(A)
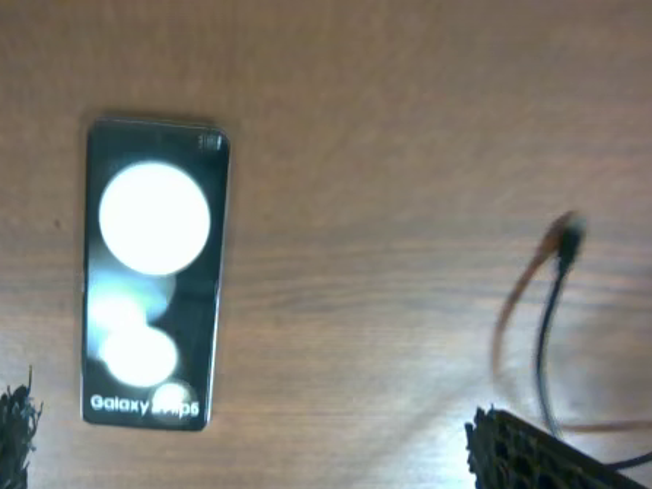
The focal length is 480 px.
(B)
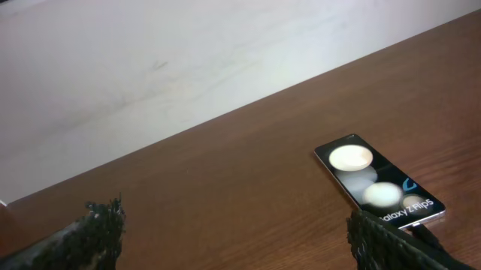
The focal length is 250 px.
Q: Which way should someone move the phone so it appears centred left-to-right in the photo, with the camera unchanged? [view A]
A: right
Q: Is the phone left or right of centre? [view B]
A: right
